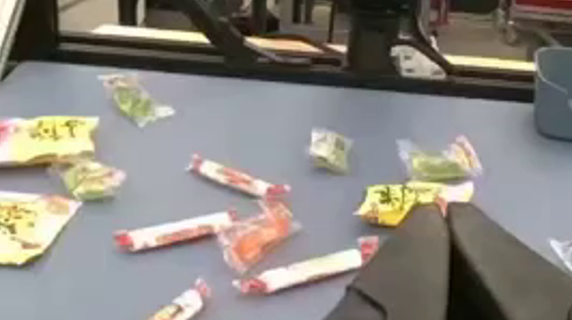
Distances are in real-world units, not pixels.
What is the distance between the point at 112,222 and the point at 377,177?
197 millimetres

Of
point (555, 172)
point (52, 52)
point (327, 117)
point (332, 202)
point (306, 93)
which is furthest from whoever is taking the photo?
point (52, 52)

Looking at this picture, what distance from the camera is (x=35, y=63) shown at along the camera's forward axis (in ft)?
2.500

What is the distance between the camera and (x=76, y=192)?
49.8cm

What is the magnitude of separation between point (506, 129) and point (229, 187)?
0.284 m

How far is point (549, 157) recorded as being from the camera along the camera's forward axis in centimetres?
59.1

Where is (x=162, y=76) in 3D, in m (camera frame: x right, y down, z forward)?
(-0.125, -0.088, 0.746)

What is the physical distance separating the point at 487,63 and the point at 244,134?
1.157ft

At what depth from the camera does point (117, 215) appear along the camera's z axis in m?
0.480

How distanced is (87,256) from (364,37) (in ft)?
1.316

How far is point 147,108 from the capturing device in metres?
0.650

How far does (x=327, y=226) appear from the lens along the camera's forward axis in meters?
0.472

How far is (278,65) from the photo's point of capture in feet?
2.458

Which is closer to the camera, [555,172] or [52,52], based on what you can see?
[555,172]

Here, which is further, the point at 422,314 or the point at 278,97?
the point at 278,97

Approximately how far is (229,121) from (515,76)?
34.5 cm

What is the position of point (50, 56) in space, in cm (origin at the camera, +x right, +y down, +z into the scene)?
(-24.6, -11.1, 77.4)

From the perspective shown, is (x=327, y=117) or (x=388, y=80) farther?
(x=388, y=80)

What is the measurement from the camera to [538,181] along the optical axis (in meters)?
0.549

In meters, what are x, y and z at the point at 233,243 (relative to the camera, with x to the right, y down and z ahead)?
(-0.030, 0.051, 0.440)

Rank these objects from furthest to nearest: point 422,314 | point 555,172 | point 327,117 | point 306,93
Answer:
point 306,93, point 327,117, point 555,172, point 422,314

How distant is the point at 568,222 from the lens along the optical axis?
1.598 feet

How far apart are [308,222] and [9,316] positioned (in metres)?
0.186
